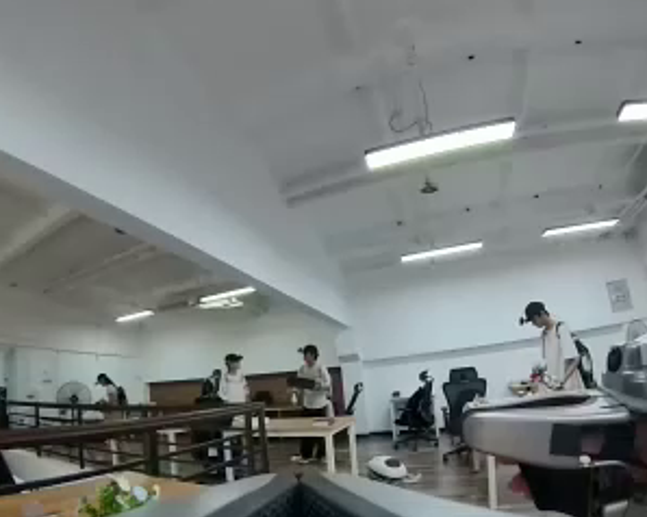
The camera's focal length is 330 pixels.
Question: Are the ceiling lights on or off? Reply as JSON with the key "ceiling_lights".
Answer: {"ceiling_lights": "on"}

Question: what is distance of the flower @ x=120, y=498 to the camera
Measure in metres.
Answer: 0.49 m

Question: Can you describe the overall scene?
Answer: This is a large indoor room with white walls, a sloping white ceiling and long bright lights. Several people in dark caps and pale tops stand around tables, and there are black office chairs near the back wall. A dark railing runs along the left side, and grey machine parts show at the bottom and right edges.

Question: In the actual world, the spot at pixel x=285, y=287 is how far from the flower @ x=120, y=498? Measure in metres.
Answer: 3.04 m

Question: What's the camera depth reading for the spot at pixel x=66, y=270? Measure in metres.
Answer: 4.99 m

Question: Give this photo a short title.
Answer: People working in a white-walled workshop

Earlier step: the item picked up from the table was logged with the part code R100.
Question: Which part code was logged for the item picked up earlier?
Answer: The part code logged was R100.

